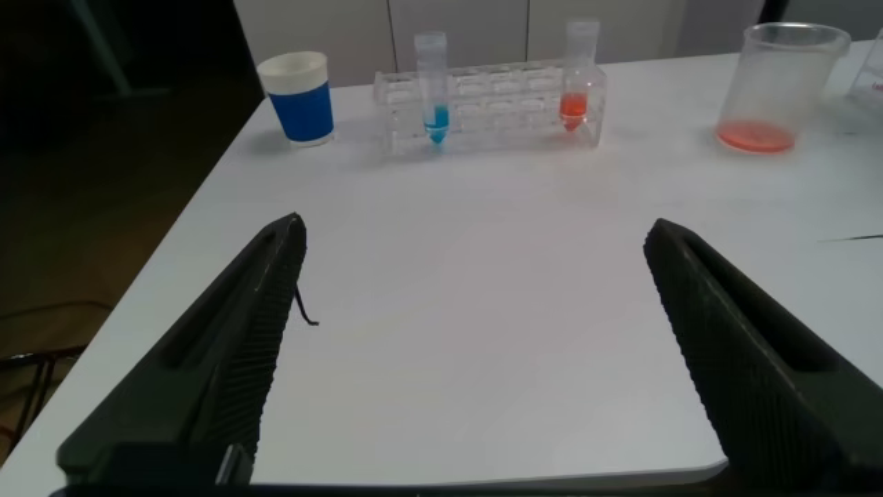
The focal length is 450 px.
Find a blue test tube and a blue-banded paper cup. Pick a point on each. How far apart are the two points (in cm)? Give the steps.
Blue test tube: at (431, 42), depth ≈ 43.4 cm
Blue-banded paper cup: at (293, 73), depth ≈ 47.4 cm
Offset in the image plane ≈ 14.8 cm
Depth offset = 47.4 - 43.4 = 4.0 cm
Straight-line distance = sqrt(offset in the image plane^2 + depth offset^2) = sqrt(14.8^2 + 4.0^2) = 15.3 cm
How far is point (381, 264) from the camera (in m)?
0.369
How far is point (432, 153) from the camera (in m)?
0.498
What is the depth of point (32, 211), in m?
2.032
